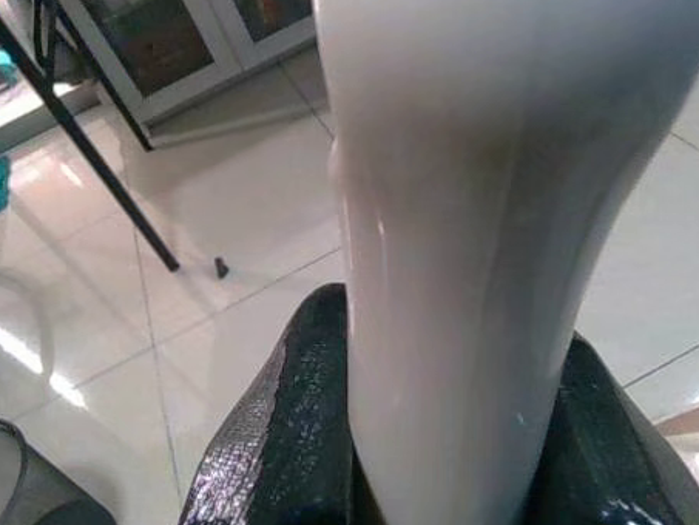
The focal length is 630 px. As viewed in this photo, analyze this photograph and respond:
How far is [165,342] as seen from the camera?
48.91 inches

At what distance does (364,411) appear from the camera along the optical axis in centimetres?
6.0

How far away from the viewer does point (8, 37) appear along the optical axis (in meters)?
1.003

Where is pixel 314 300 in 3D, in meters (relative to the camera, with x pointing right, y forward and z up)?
(-0.004, 0.076, -0.005)

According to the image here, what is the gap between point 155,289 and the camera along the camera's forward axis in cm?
135.9

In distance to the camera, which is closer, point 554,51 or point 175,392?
point 554,51

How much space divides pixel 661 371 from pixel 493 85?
93.6cm

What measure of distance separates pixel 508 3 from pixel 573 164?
1.5 centimetres

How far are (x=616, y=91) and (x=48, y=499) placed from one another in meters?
0.979

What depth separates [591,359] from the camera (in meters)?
0.070

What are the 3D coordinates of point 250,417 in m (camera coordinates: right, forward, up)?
(-0.010, 0.062, -0.015)

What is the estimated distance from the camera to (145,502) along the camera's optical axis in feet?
3.320

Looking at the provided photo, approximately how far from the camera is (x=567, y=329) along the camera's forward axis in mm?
56

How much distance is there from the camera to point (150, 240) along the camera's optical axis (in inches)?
51.85

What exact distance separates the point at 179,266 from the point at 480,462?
4.522 feet

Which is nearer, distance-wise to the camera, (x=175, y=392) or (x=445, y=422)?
(x=445, y=422)

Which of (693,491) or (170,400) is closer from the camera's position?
(693,491)

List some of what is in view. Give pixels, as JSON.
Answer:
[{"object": "broom handle", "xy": [488, 201]}]
